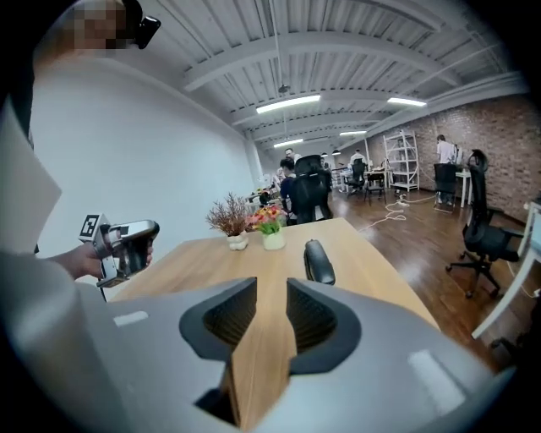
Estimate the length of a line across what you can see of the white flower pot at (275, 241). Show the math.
True size ≈ 9.7 cm
Opposite edges: (263, 243), (284, 238)
Size in the image = √((284 - 263)² + (243 - 238)²) = 22 px
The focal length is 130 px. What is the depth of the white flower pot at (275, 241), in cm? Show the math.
Depth = focal length · true size / size in the image = 130 · 9.7 / 22 = 57.3 cm
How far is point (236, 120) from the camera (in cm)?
269.3
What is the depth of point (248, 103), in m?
2.38
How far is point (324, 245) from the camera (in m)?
0.50
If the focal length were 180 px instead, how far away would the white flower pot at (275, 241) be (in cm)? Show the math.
Depth = focal length · true size / size in the image = 180 · 9.7 / 22 = 79.4 cm
